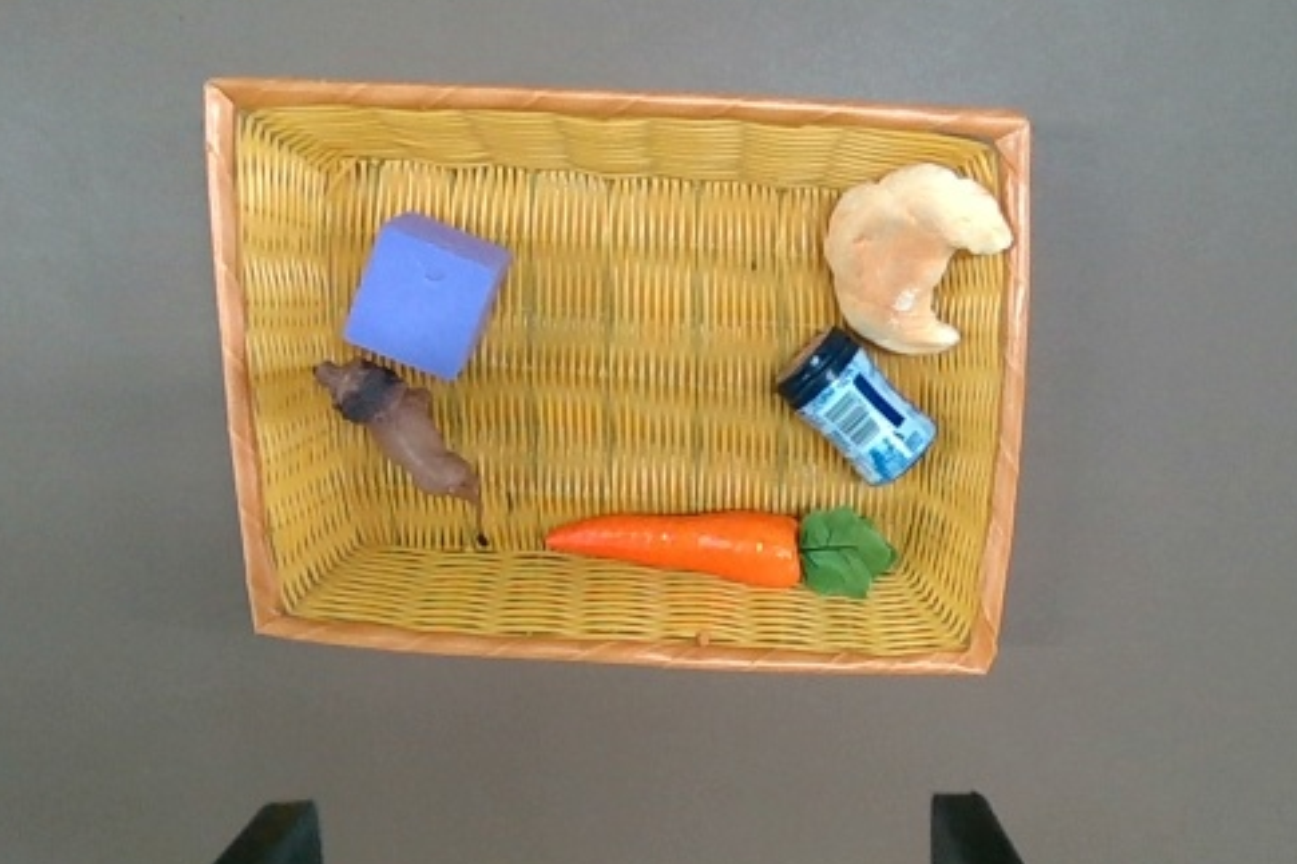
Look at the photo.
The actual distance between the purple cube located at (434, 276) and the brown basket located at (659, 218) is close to 123 mm.
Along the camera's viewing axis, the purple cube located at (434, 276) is 501 mm out.
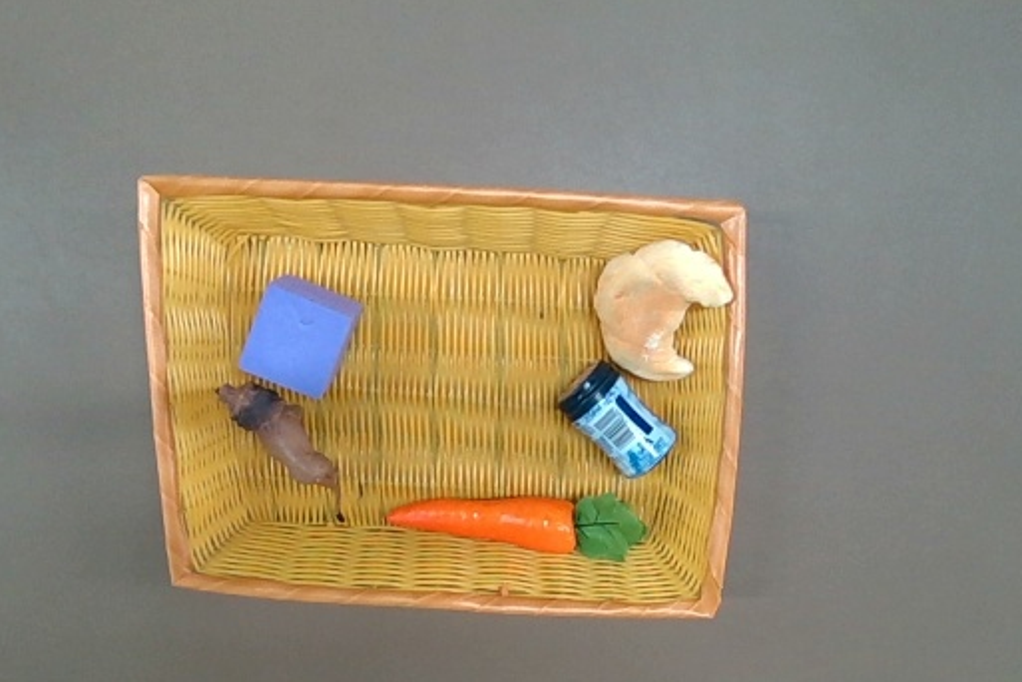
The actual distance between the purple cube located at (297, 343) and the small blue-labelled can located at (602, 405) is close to 209 mm.
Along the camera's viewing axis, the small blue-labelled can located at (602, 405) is 533 mm out.
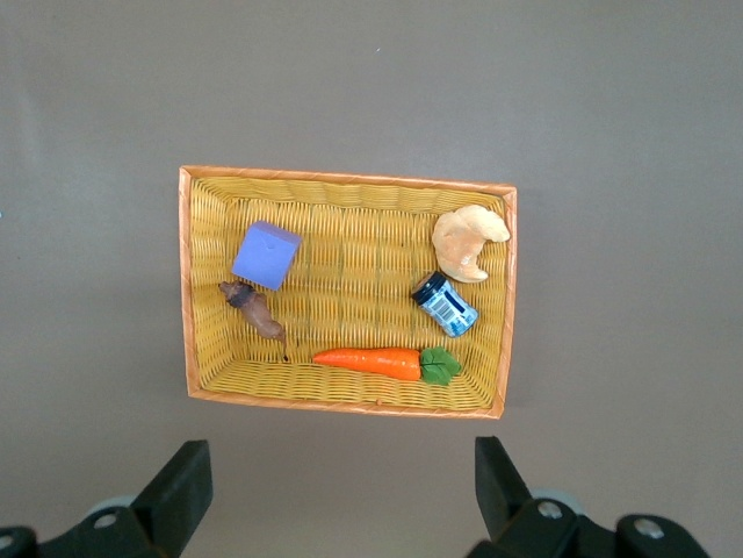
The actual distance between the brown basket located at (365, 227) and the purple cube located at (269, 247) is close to 125 mm.
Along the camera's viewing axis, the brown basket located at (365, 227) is 577 mm out.
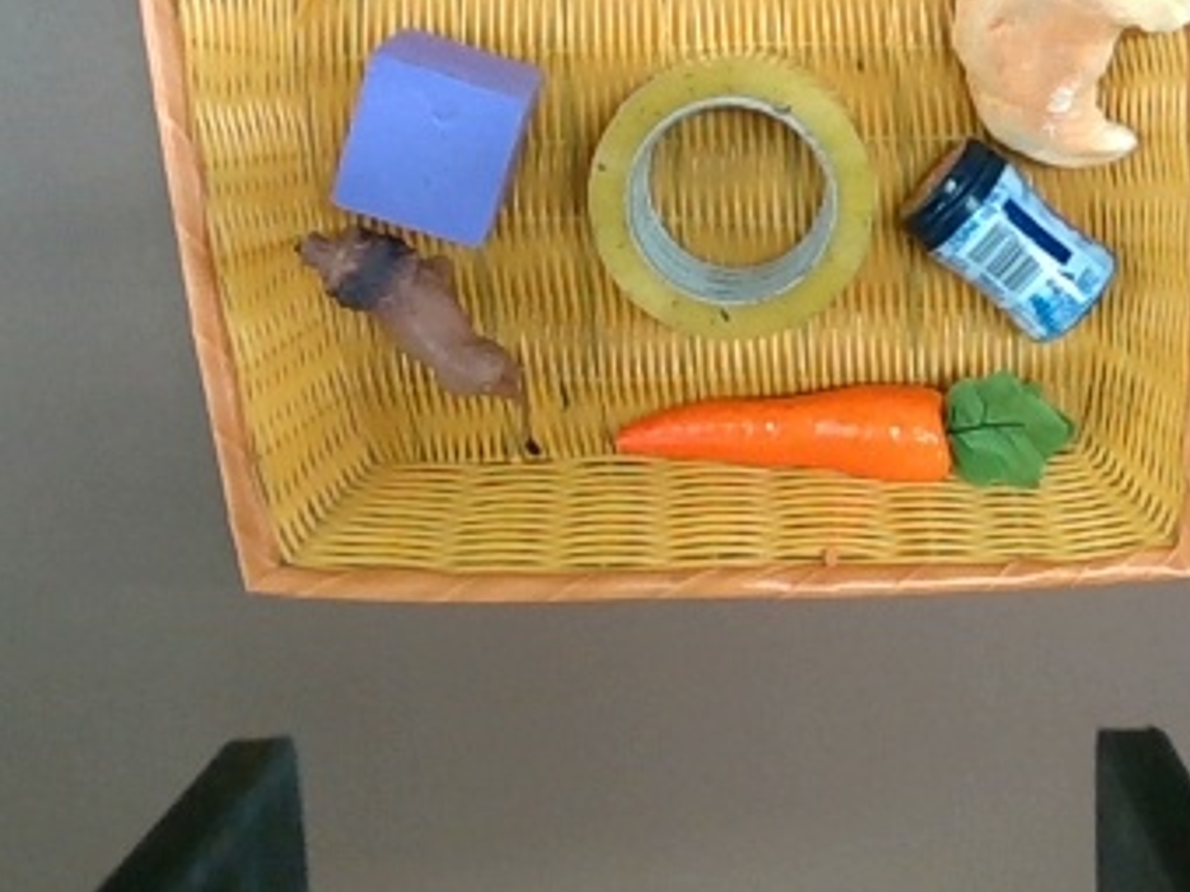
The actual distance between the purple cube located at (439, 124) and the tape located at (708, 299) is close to 122 mm.
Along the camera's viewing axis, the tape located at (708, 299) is 533 mm out.
